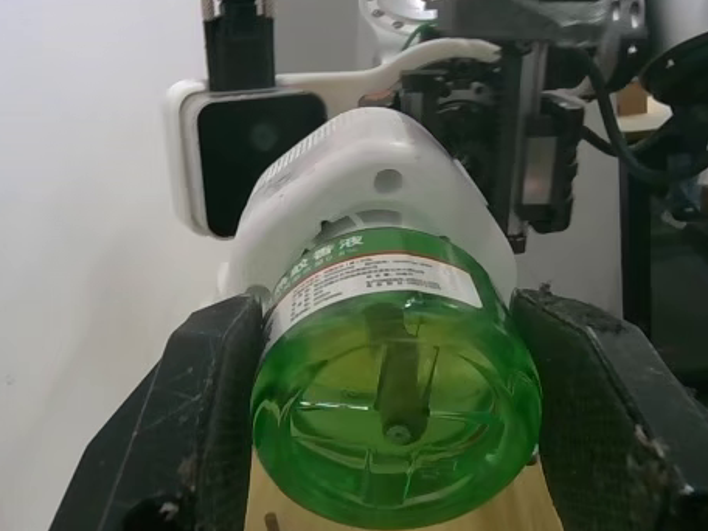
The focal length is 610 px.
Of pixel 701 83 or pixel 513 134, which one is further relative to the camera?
pixel 701 83

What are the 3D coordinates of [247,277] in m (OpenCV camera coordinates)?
(-0.021, 0.002, 0.122)

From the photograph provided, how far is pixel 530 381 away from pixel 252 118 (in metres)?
0.119

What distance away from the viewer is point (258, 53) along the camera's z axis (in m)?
0.175

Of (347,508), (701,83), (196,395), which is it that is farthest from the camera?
(701,83)

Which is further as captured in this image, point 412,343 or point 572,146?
point 572,146

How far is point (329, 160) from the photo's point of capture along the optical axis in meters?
0.116

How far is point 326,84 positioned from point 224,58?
0.100 feet

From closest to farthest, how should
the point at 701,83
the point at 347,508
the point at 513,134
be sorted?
1. the point at 347,508
2. the point at 513,134
3. the point at 701,83

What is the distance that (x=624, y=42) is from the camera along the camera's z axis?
269 mm

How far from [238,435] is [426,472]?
3.0cm

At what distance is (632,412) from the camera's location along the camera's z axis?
0.209 ft

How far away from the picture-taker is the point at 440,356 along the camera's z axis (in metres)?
0.083

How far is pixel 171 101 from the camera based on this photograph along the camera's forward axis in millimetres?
172

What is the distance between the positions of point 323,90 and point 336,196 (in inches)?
2.77

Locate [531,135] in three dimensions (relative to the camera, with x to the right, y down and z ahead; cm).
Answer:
(4.2, -3.1, 14.7)

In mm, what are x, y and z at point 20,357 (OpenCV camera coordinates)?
(-182, 50, 328)

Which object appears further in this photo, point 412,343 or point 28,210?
point 28,210

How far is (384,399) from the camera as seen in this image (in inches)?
3.39

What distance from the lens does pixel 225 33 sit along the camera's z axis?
0.563 ft

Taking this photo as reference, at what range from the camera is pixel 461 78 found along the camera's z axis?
0.151 m

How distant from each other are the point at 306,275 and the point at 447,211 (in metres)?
0.036
